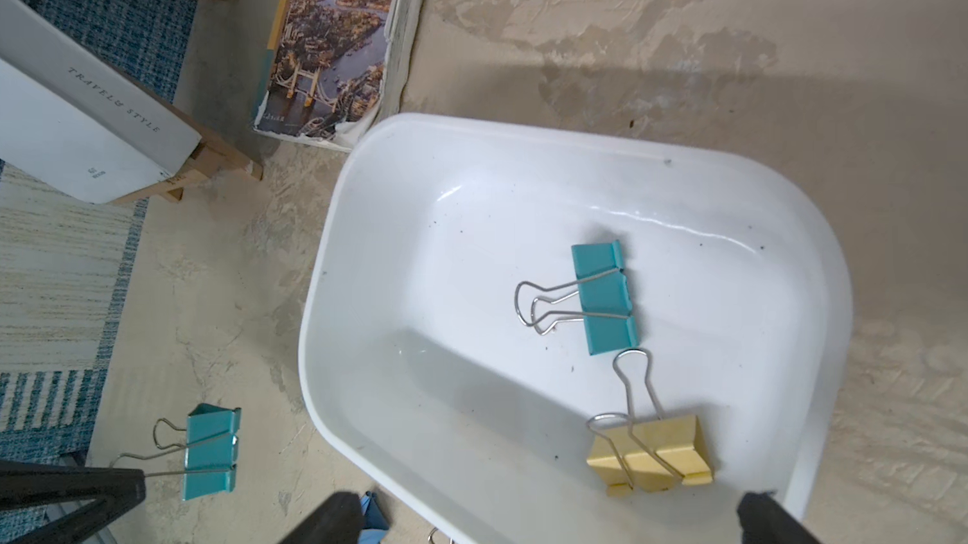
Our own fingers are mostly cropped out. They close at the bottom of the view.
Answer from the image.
gripper advance to level with the small teal metal binder clip at pixel 601,286:
13 centimeters
side shift to align with the yellow binder clip at pixel 652,454:
right: 4 centimeters
the small teal metal binder clip at pixel 601,286 left or right of hand:
right
fingertip plane to the yellow binder clip at pixel 652,454:
7 centimeters
